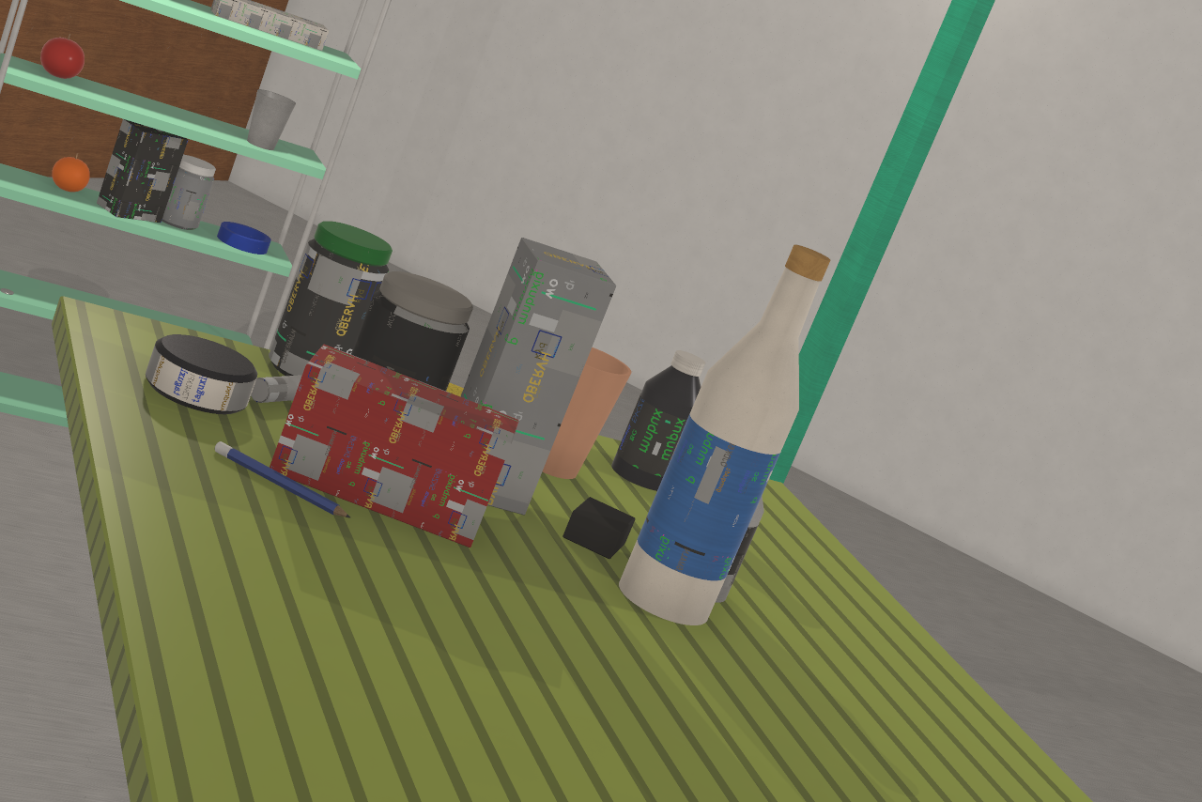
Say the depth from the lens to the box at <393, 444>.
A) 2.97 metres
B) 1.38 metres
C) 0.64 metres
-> B
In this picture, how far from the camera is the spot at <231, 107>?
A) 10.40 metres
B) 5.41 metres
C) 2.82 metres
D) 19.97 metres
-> B
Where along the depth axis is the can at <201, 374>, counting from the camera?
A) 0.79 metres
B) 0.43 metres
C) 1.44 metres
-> C
